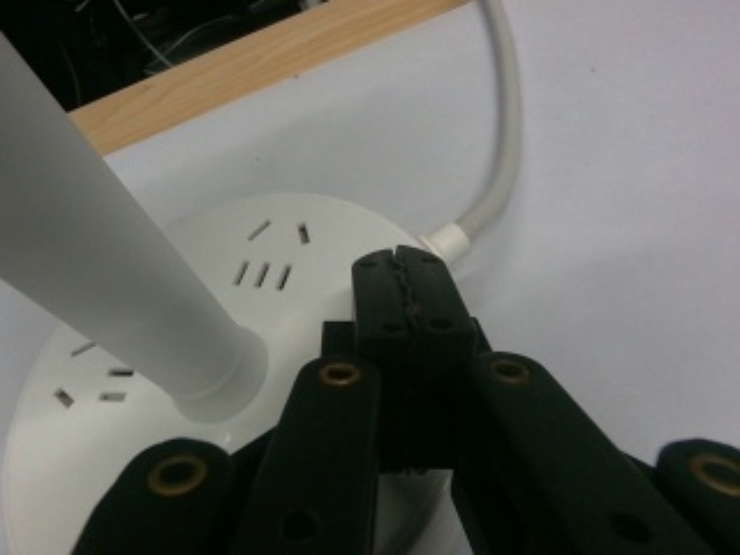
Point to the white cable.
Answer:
(502,128)

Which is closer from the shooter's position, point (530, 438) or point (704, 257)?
point (530, 438)

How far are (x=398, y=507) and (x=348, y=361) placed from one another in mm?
28

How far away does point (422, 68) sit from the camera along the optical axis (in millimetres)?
212

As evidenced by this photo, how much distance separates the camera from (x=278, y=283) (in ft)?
0.416

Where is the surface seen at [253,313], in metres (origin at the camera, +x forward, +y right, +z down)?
(0.123, -0.029, 0.009)

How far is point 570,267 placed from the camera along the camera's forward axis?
0.478ft

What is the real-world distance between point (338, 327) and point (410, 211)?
0.085 m

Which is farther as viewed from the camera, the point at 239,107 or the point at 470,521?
the point at 239,107

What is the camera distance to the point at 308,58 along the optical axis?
0.268m

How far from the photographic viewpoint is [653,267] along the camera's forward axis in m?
0.140

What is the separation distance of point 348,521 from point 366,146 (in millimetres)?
162

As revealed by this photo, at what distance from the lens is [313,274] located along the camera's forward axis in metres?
0.126

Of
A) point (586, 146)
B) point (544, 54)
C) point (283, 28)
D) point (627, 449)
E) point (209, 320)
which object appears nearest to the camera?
point (209, 320)

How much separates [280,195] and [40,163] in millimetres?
85

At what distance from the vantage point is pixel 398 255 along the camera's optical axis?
0.341 feet

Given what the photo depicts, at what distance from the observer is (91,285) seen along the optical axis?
0.073 metres

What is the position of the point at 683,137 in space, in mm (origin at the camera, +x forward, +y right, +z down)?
(163, 99, -44)
